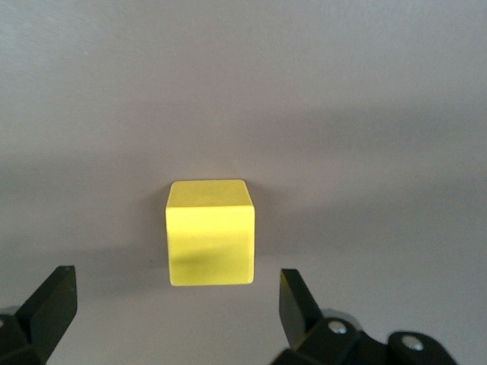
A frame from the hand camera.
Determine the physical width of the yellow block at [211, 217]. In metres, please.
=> About 0.049 metres
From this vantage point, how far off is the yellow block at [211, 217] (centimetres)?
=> About 19.2 centimetres
